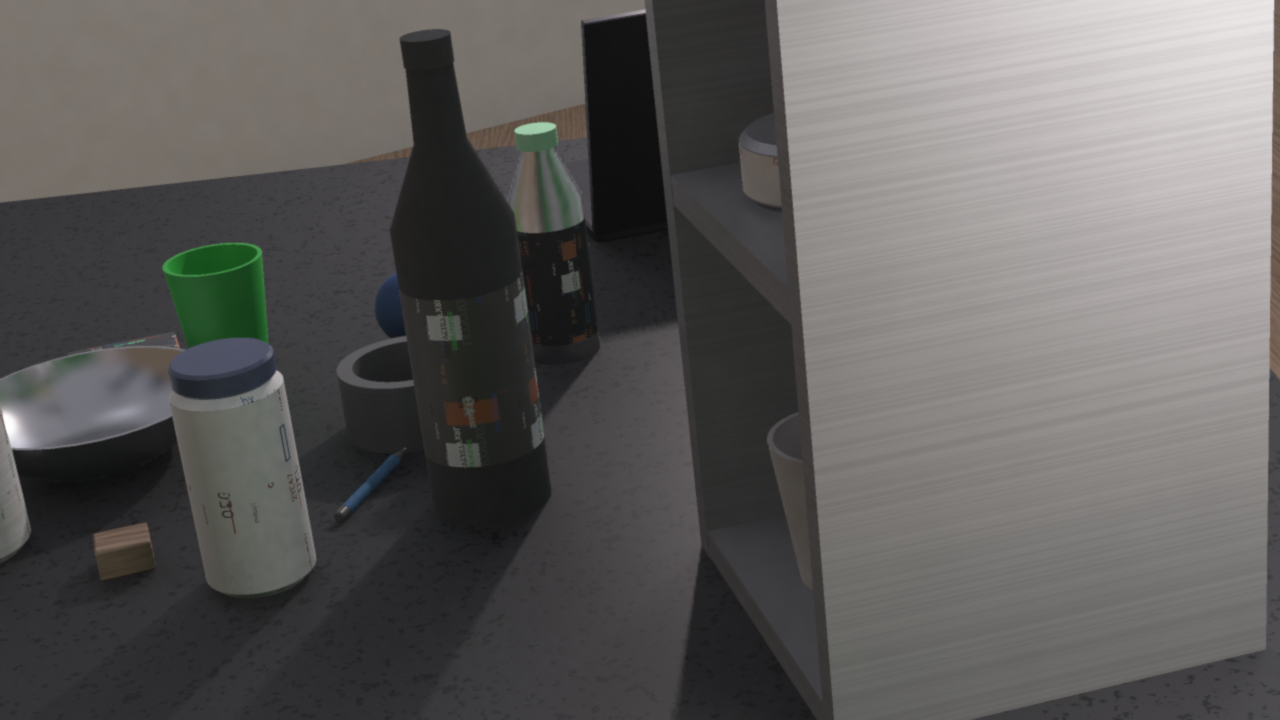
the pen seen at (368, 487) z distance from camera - 131.8 centimetres.
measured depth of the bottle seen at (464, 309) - 120.9 centimetres.
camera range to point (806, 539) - 108.9 centimetres.
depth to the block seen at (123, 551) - 124.3 centimetres.
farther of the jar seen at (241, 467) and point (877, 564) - The jar seen at (241, 467).
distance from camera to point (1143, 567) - 99.9 centimetres.
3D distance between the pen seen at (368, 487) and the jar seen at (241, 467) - 16.2 centimetres.
